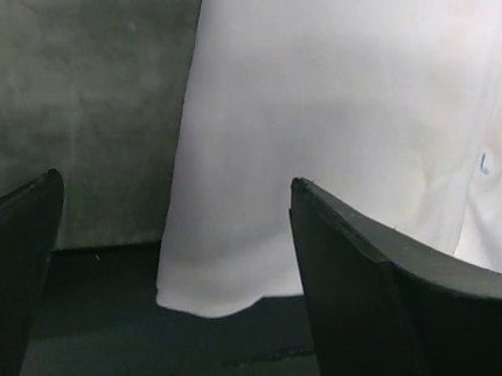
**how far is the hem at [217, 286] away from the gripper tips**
About 6.0 centimeters from the hem at [217, 286].

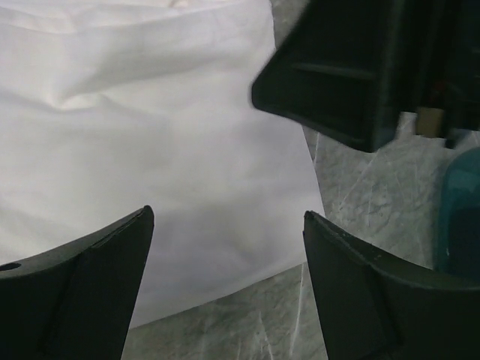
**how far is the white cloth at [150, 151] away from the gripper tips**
About 9.4 centimeters from the white cloth at [150, 151].

